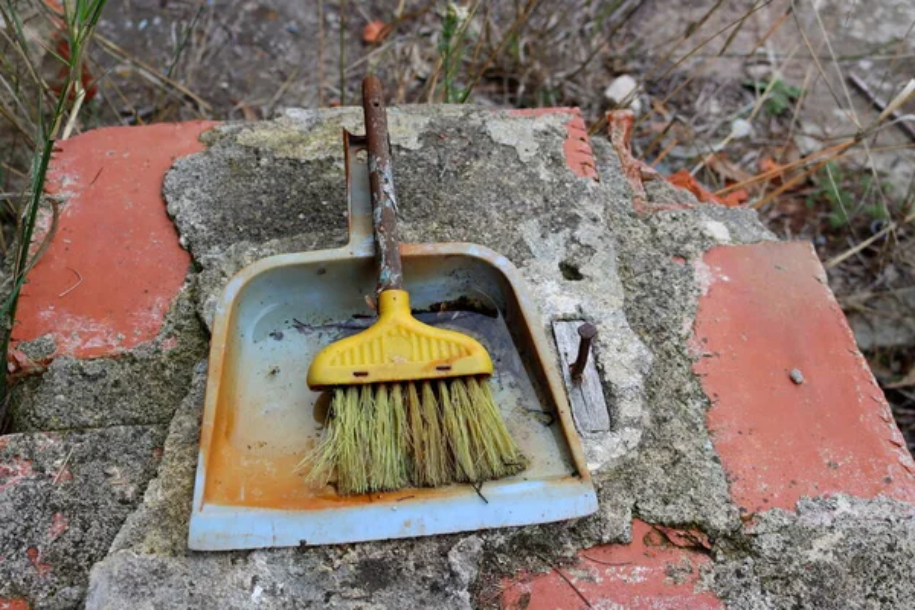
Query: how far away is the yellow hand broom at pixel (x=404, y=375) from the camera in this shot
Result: It's roughly 0.745 m from the lens.
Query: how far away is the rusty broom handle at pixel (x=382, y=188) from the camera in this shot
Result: It's roughly 0.803 m from the lens.
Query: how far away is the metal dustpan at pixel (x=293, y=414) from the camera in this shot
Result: It's roughly 0.778 m from the lens.
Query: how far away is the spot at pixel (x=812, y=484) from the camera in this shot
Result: It's roughly 0.769 m from the lens.
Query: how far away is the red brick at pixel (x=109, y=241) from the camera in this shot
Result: It's roughly 0.860 m from the lens.
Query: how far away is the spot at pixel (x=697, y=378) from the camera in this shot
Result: It's roughly 0.808 m from the lens.
